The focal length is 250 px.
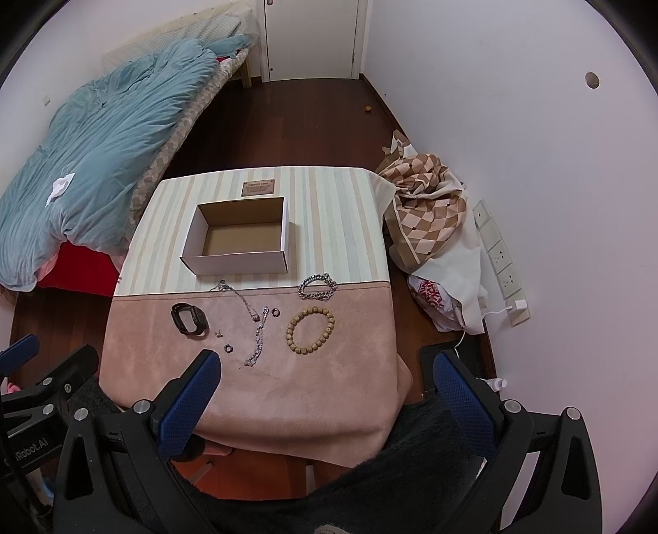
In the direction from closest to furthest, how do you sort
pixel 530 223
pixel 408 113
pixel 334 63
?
pixel 530 223
pixel 408 113
pixel 334 63

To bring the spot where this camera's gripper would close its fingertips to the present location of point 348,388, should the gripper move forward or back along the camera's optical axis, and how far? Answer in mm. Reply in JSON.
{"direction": "forward", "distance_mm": 233}

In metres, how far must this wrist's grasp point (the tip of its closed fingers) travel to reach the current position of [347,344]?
0.28

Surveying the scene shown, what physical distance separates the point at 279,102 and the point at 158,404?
6.944ft

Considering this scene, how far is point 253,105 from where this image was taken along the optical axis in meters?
1.59

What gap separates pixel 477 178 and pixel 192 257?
3.016 ft

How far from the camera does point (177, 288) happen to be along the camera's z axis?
16.66 inches

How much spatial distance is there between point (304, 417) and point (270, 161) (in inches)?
50.09

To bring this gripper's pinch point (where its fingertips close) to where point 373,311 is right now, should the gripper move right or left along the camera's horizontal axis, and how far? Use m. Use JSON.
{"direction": "right", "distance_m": 0.076}

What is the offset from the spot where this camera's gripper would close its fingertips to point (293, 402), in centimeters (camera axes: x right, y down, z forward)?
(-5.3, 15.0, 22.0)

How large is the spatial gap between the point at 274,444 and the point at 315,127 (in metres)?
1.65

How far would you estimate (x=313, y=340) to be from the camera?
1.299 feet

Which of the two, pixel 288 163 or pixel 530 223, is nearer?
pixel 530 223

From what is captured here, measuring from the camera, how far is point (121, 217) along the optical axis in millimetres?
465

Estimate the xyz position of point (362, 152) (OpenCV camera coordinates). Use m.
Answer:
(0.201, -0.726, 1.312)

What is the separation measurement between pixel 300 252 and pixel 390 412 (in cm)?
31.9

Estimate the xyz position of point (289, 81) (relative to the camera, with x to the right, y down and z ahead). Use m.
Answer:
(-0.353, -1.859, 1.839)

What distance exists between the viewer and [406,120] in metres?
1.25

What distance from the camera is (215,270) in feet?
1.38

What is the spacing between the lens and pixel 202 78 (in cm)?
79.1

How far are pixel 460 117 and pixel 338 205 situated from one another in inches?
28.82

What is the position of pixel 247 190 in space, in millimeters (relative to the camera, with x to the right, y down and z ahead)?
(-181, -202, 536)

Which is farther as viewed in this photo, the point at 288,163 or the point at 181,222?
the point at 288,163

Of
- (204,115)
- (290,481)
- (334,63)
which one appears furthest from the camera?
(334,63)

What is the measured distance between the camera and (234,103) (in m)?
1.62

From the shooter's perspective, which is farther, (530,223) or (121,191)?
(530,223)

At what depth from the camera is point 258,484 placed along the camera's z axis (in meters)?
0.59
